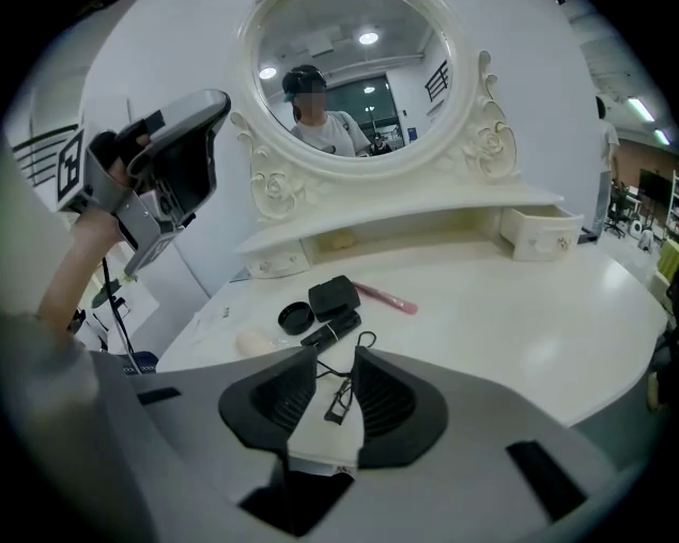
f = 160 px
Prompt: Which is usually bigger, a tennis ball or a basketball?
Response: A basketball is usually bigger than a tennis ball.

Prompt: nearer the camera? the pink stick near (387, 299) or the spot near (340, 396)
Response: The spot near (340, 396) is closest.

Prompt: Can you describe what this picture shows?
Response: A gripper is held over a white vanity table with a decorated mirror, an open drawer and a few small black and pink items, while a person in a cap is reflected in the mirror.

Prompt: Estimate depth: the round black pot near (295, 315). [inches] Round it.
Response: Roughly 9 inches.

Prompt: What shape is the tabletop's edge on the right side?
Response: It is curved and rounded.

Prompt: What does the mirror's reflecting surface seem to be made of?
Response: Glass

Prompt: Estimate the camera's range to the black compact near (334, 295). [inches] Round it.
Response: Its depth is about 9 inches.

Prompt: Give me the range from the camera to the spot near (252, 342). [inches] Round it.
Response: It's 7 inches away.

